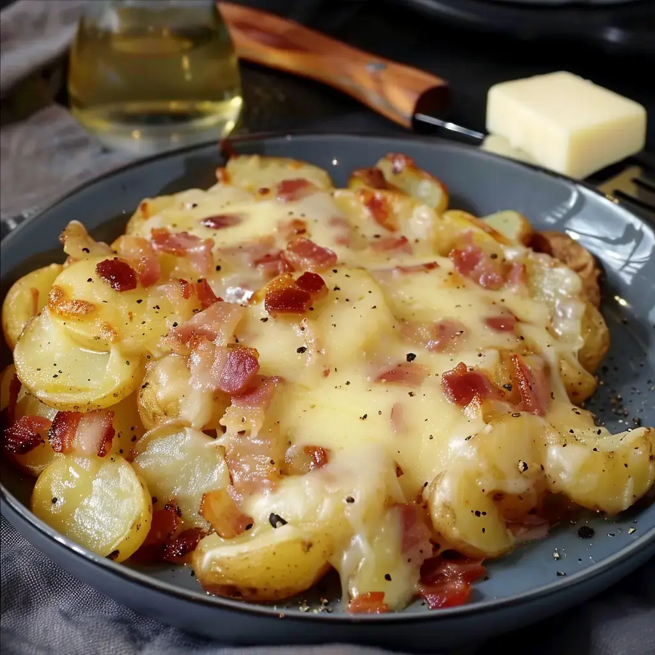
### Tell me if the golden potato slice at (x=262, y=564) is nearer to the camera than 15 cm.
No.

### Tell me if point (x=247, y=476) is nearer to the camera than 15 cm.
No.

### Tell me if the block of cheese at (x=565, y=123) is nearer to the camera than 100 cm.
Yes.

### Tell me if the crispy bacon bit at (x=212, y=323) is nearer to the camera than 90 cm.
Yes.

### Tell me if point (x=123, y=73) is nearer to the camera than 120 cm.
Yes.

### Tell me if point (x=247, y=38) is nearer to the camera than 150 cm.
Yes.

